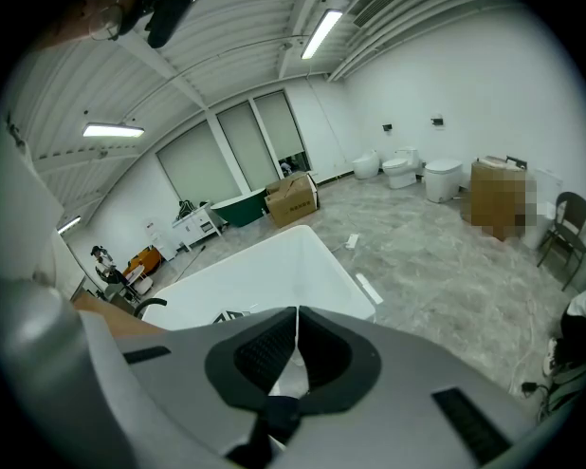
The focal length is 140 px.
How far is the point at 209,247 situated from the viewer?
283.7cm

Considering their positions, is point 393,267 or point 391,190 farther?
point 391,190

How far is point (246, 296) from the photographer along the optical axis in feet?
3.29

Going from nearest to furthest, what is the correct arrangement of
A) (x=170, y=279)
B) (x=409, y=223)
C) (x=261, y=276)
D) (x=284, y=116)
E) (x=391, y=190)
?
(x=261, y=276)
(x=409, y=223)
(x=391, y=190)
(x=170, y=279)
(x=284, y=116)

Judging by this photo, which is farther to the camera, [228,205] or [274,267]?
[228,205]

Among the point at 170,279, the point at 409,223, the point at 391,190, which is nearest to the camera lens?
the point at 409,223

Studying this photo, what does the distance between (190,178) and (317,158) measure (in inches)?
124.44

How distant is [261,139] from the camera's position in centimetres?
294.9

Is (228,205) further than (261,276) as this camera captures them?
Yes

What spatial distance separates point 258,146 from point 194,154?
4.954 feet

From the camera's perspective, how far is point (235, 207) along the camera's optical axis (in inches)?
108.64

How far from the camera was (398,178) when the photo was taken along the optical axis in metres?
1.99

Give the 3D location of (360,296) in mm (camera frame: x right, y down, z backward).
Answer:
(223, 205, -423)

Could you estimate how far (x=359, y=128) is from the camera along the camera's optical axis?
288.2 centimetres

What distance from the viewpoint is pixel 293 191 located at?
2142 millimetres

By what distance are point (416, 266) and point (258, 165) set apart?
349.6 cm

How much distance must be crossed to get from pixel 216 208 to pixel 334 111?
3541 mm

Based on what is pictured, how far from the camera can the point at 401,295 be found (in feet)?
2.67

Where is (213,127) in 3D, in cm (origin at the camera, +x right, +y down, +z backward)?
(-174.5, -234.5, -250.8)

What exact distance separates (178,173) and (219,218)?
1548mm

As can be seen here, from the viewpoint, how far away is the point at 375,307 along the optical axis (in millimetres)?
840

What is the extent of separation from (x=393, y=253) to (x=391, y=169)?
161.3 cm

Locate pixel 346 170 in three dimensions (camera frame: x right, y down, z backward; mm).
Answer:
(1414, -1706, -3491)
